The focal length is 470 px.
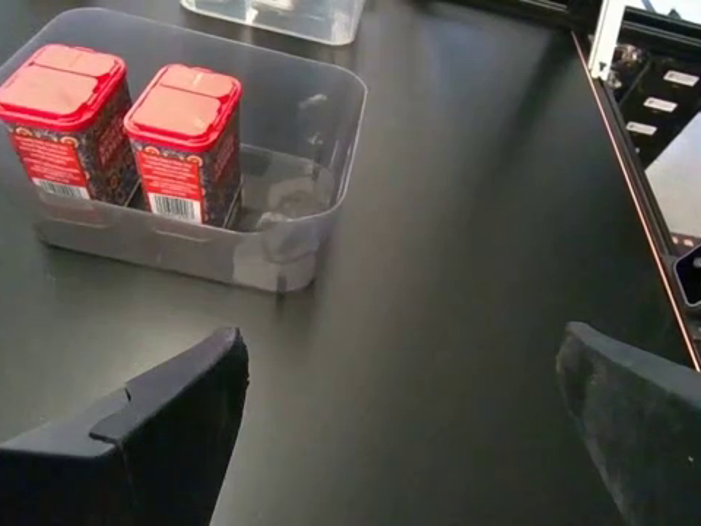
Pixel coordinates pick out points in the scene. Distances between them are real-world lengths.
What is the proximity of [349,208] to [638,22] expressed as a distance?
21.42 inches

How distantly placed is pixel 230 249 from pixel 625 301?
11.54 inches

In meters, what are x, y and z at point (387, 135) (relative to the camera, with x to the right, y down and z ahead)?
(0.033, -0.113, 0.418)

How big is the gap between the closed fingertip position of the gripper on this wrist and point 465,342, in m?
0.210

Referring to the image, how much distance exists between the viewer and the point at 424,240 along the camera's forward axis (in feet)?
1.160

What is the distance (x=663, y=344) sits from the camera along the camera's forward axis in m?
0.337

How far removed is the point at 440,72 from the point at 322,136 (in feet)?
0.703

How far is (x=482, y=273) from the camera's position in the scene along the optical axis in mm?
344

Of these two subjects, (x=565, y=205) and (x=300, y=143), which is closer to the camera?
(x=300, y=143)

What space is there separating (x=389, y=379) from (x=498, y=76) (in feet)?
1.255

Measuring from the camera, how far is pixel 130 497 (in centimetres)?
6.1

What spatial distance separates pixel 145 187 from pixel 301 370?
0.454 ft

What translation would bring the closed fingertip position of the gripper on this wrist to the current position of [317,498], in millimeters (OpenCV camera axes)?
(-29, 99, 129)

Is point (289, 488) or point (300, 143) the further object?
point (300, 143)

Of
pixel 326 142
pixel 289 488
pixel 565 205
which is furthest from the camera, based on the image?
pixel 565 205

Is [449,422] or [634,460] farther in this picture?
[449,422]

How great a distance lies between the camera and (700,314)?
0.342m

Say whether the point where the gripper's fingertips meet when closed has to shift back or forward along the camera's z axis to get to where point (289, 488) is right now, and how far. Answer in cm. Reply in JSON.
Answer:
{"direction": "forward", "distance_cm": 12.9}

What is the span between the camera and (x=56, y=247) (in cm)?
29.3

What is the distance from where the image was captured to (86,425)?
0.062 metres

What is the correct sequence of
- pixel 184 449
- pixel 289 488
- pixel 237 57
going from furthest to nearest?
pixel 237 57, pixel 289 488, pixel 184 449

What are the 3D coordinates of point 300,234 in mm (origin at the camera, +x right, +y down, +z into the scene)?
(-26, -15, 249)

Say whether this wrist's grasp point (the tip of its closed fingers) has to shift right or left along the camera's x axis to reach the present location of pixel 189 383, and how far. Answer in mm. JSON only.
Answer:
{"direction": "left", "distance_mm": 38}

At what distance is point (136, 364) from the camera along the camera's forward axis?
10.26 inches

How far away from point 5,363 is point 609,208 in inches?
18.00

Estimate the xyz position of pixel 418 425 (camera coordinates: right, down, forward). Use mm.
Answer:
(39, 93, 269)

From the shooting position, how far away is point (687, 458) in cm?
6.8
